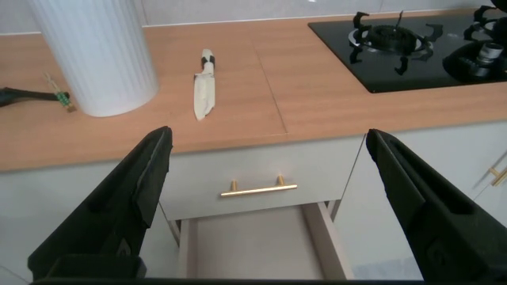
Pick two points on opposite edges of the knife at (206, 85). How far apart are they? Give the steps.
Physical size ≈ 3.5 cm
Opposite edges: (194, 85), (215, 85)
Size in the image = 215 - 194 = 21 px
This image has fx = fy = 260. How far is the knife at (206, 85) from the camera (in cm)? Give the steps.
Depth = focal length · physical size / size in the image = 260 · 3.5 / 21 = 43.3 cm
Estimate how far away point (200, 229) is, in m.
0.612
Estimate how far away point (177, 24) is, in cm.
70.4
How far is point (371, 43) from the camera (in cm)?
56.0
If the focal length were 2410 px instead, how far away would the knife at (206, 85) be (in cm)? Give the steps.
Depth = focal length · physical size / size in the image = 2410 · 3.5 / 21 = 401.7 cm
